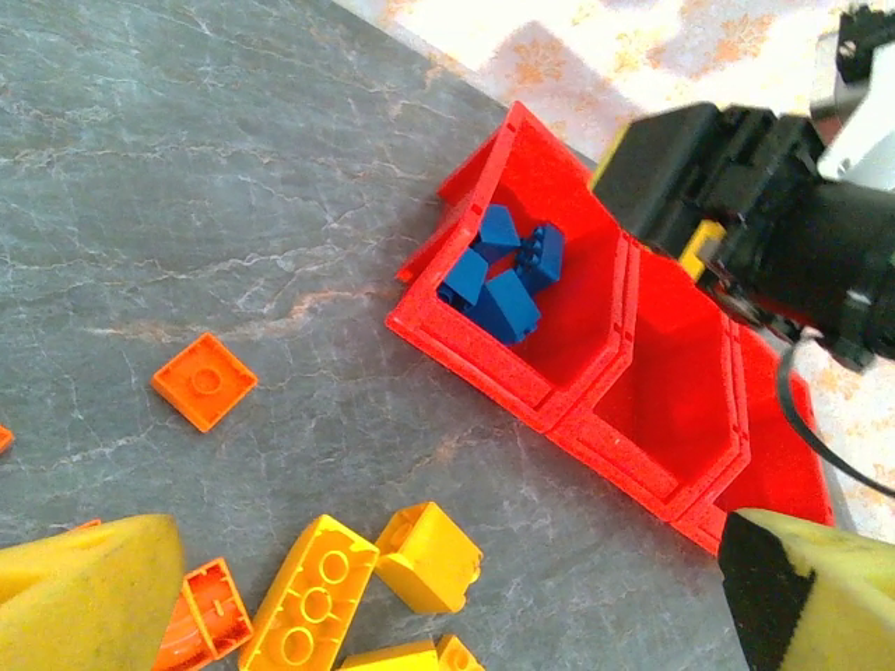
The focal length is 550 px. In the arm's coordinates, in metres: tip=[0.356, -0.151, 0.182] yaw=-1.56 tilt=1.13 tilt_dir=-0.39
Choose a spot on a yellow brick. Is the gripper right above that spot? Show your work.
Yellow brick: at (430, 562)
Spot straight below the gripper: (190, 602)
Offset right in the image ≈ 0.095 m
Offset up in the image ≈ 0.019 m
Image right, in the arm's axes = (cos(yaw), sin(yaw)) = (cos(-1.56), sin(-1.56)) = (0.011, -1.000)
Image up, in the arm's axes = (-sin(yaw), cos(yaw)) = (1.000, 0.011)
Move = offset right · image right + offset up · image up = 0.095 · (0.011, -1.000) + 0.019 · (1.000, 0.011) = (0.020, -0.095) m
Target = tip + move = (0.356, -0.151) + (0.020, -0.095) = (0.376, -0.246) m
Length of the move = √(0.020² + (-0.095)²) = 0.097 m
Lined up (within 0.02 m)? 0.097 ≥ 0.02, so no
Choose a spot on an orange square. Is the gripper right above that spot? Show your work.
Orange square: at (203, 380)
Spot straight below the gripper: (190, 602)
Offset right in the image ≈ -0.012 m (measured parallel to the ground, though from here the point appears right of the landing spot)
Offset up in the image ≈ 0.087 m
Image right, in the arm's axes = (cos(yaw), sin(yaw)) = (cos(-1.56), sin(-1.56)) = (0.011, -1.000)
Image up, in the arm's axes = (-sin(yaw), cos(yaw)) = (1.000, 0.011)
Move = offset right · image right + offset up · image up = -0.012 · (0.011, -1.000) + 0.087 · (1.000, 0.011) = (0.087, 0.013) m
Target = tip + move = (0.356, -0.151) + (0.087, 0.013) = (0.443, -0.138) m
Length of the move = √(0.087² + 0.013²) = 0.088 m
Lined up (within 0.02 m)? 0.088 ≥ 0.02, so no
